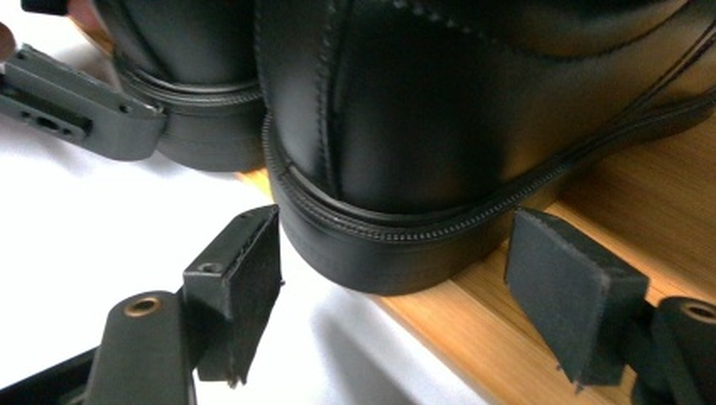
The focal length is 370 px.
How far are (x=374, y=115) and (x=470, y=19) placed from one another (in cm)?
2.5

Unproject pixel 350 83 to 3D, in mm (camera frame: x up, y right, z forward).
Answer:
(23, -1, 70)

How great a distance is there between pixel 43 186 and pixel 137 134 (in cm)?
8.2

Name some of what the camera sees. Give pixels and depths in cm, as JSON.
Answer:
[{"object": "bottom board", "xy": [649, 203], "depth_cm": 14.0}]

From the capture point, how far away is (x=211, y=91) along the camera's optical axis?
0.125 meters

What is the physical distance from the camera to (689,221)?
13.5 centimetres

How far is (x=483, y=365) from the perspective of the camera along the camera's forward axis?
10.7 cm

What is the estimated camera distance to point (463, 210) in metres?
0.098

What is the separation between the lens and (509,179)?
0.097 metres

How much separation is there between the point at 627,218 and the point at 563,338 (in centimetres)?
9.0

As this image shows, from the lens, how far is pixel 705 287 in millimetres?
122

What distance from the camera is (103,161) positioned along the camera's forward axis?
16.9cm

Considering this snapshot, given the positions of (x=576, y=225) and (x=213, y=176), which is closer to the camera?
(x=576, y=225)

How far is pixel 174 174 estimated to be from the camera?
0.161 m

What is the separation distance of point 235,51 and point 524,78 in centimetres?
9.0

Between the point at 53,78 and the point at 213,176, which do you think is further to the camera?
the point at 213,176

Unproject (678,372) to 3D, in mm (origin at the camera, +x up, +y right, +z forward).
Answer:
(-24, 46, 52)

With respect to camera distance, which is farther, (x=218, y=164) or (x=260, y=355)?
(x=218, y=164)
